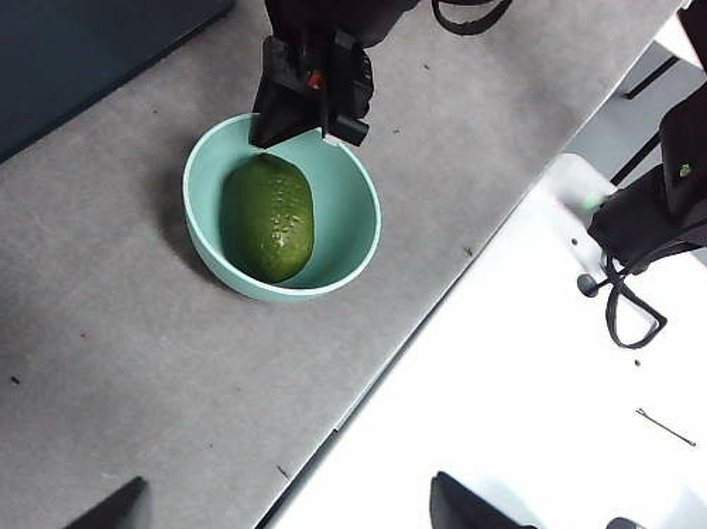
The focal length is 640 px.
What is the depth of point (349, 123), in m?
0.334
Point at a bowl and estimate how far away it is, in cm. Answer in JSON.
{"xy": [346, 227], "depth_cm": 41.1}
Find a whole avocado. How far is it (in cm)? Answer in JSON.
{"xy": [268, 215], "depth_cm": 37.1}
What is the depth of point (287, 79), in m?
0.344
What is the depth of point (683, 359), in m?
0.512
